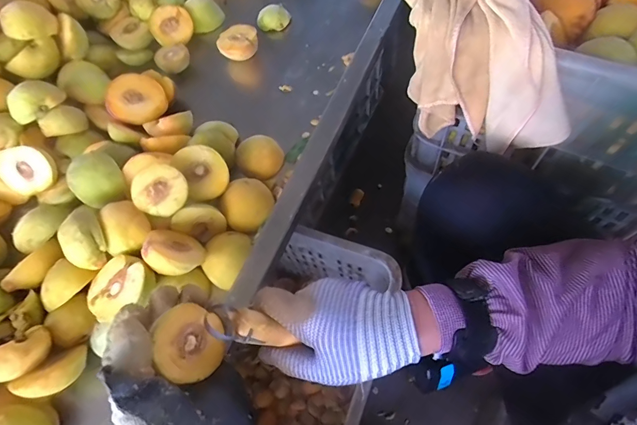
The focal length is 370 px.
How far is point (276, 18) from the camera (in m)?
0.591
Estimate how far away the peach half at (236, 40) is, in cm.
57.5
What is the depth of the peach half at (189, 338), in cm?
28.0
